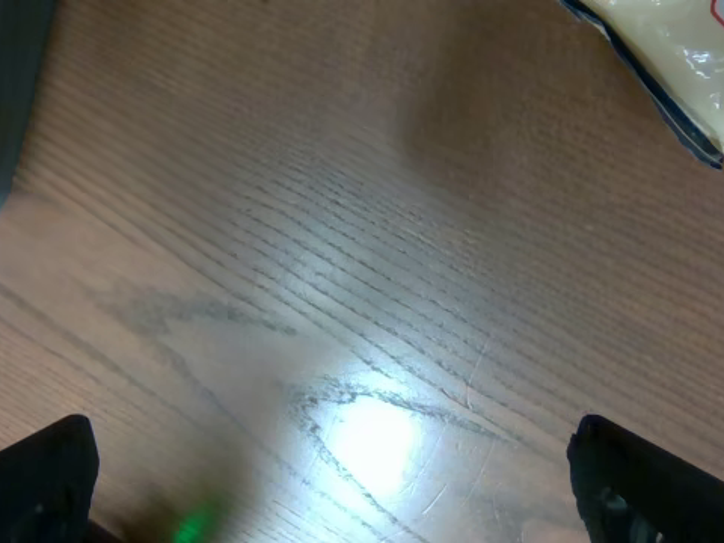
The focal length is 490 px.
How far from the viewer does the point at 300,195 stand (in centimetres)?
21.4

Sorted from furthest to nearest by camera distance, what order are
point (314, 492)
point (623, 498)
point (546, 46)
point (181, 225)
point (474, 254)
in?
point (314, 492) → point (181, 225) → point (474, 254) → point (546, 46) → point (623, 498)

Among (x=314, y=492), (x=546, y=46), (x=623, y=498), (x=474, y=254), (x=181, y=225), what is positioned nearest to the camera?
(x=623, y=498)

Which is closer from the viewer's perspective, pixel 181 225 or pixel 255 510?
pixel 181 225

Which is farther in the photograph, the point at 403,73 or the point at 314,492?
the point at 314,492

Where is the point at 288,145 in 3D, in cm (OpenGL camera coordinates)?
(-3.2, 5.4, -20.9)

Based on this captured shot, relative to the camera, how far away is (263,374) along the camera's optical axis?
0.24m

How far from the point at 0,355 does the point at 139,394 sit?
0.317 ft

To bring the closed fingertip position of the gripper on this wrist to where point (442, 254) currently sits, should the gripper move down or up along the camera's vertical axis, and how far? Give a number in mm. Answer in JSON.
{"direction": "up", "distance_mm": 41}

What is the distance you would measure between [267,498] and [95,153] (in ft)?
0.67

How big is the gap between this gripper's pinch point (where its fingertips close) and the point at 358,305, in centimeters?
13.0

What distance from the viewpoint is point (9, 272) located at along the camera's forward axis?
0.26 metres

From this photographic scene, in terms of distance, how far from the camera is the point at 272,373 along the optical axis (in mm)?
244

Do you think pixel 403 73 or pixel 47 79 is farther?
pixel 47 79

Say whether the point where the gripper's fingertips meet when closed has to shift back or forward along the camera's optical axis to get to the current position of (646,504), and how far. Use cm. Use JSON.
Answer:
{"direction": "back", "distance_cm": 2.3}

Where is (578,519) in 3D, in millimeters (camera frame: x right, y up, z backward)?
(100, -116, -233)

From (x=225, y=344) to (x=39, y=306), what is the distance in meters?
0.11

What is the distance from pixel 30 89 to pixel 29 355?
5.96 inches

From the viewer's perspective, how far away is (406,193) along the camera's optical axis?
205 millimetres

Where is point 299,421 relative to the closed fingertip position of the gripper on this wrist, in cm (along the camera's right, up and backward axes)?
(-2.5, -4.3, -15.4)

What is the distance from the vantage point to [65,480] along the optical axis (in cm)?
8.3

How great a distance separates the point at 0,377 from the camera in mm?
284

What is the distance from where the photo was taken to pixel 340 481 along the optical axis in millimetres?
254

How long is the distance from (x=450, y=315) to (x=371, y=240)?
0.05m

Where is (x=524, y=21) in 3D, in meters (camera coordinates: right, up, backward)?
(0.058, 0.090, -0.179)

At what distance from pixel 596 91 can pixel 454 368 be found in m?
0.12

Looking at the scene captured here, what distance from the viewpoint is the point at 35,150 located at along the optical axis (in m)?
0.23
